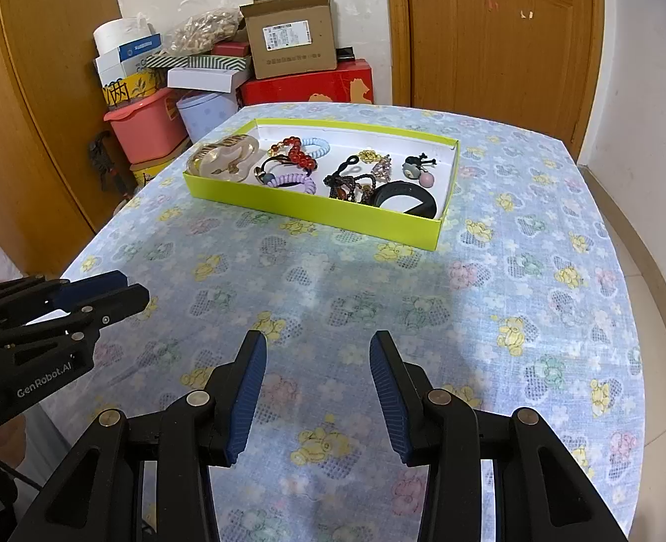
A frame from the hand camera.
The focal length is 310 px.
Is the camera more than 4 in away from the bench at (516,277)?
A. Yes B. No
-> A
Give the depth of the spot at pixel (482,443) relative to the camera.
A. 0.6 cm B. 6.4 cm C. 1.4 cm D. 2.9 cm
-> B
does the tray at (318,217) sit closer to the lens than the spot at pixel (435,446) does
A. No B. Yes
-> A
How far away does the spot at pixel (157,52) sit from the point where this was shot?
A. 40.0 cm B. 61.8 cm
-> B
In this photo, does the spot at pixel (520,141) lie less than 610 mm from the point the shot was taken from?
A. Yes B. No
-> A
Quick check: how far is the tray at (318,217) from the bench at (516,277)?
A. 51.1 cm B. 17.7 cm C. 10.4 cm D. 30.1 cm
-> B
